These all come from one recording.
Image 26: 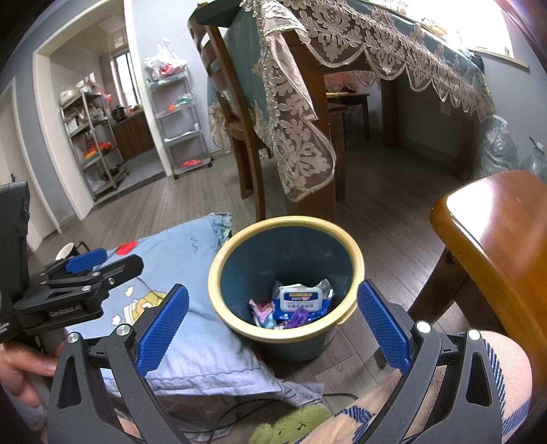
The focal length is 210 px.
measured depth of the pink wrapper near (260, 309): 19 in
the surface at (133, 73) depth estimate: 102 in
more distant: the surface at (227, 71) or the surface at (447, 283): The surface at (227, 71)
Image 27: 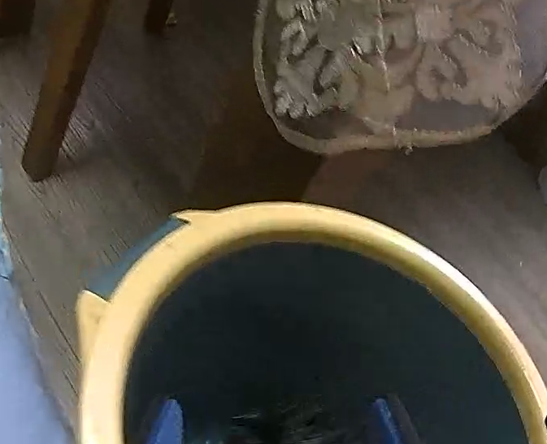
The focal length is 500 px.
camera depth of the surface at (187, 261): 9 in
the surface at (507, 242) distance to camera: 36 in
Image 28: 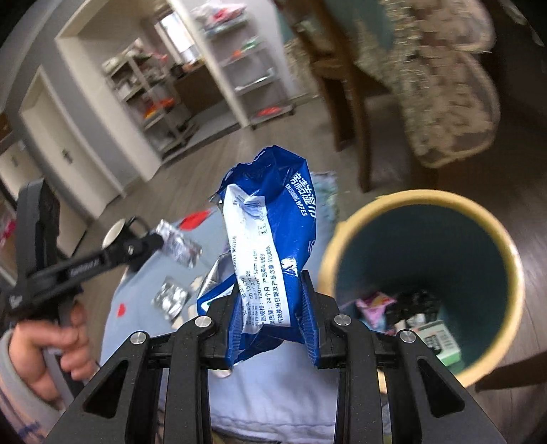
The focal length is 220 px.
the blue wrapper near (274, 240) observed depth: 5 in
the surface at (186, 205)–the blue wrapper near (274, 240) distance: 45 in
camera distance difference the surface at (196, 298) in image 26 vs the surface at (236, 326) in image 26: 3 in
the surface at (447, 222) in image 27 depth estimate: 35 in
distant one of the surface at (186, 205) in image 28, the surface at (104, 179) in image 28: The surface at (104, 179) in image 28
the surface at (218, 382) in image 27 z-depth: 14 in
